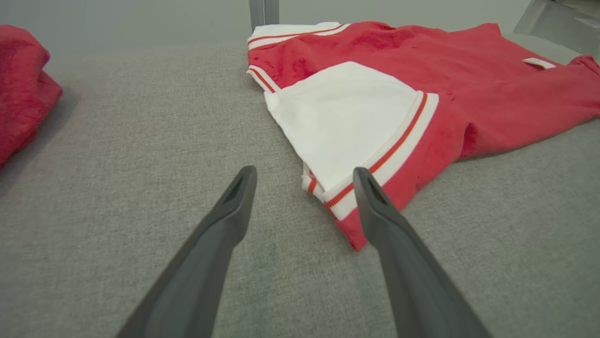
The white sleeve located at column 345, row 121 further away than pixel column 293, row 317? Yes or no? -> Yes.
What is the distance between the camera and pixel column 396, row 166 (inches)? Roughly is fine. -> It's roughly 6 in from the lens.
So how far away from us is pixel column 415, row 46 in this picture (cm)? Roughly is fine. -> Close to 31 cm.
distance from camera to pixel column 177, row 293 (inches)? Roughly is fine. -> It's roughly 2 in from the lens.
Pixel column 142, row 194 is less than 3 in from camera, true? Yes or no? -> No.
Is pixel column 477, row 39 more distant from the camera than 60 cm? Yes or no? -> No.
